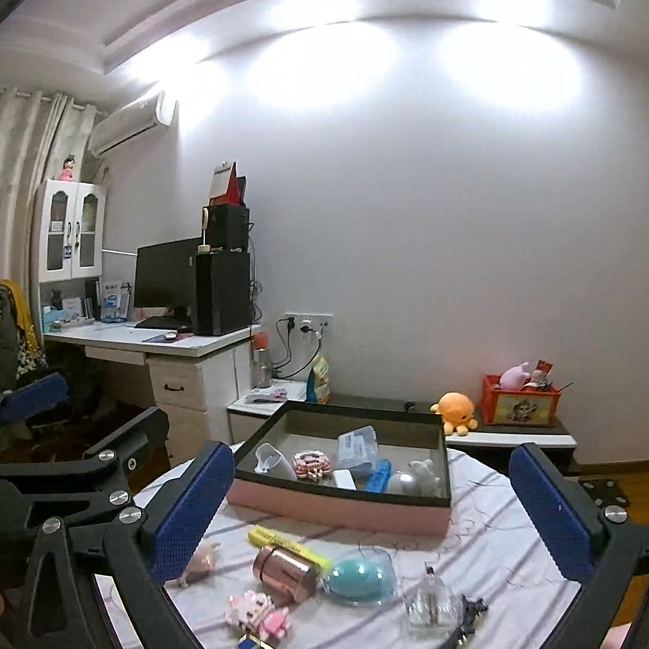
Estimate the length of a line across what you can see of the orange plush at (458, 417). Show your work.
True size ≈ 18.2 cm
Edge pixels: (444, 394), (468, 433)
Size in the image = √((468 - 444)² + (433 - 394)²) = 46 px
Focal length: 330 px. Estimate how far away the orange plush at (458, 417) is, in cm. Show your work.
Depth = focal length · true size / size in the image = 330 · 18.2 / 46 = 130.6 cm
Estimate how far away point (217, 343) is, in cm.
124.2
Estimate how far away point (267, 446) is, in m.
0.43
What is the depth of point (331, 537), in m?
0.34
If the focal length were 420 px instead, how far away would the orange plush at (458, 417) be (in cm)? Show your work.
Depth = focal length · true size / size in the image = 420 · 18.2 / 46 = 166.2 cm
